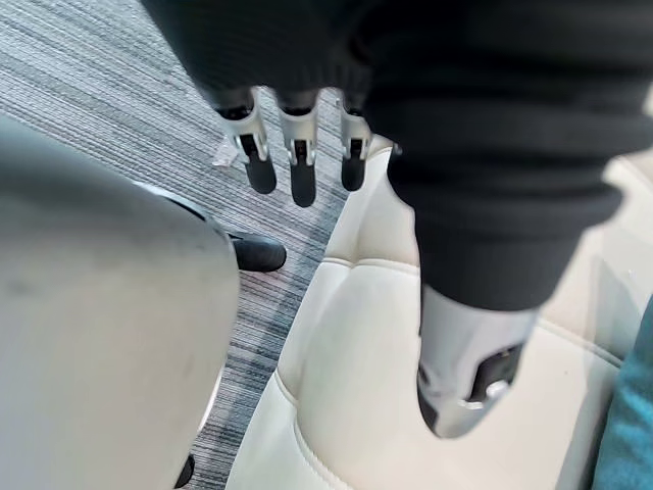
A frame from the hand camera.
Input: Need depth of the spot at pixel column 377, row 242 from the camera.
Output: Maybe 0.360 metres.
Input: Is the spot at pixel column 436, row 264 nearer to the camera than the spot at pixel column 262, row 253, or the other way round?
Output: The spot at pixel column 436, row 264, I think.
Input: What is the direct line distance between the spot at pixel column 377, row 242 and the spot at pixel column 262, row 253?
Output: Straight line: 0.277 metres.
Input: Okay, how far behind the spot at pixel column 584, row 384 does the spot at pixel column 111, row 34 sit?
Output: It's 0.232 metres deeper.
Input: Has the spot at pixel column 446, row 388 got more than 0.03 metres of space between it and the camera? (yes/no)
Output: yes
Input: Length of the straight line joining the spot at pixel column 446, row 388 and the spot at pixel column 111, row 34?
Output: Around 0.713 metres, point to point.
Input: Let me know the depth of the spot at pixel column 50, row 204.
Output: It's 0.102 metres away.
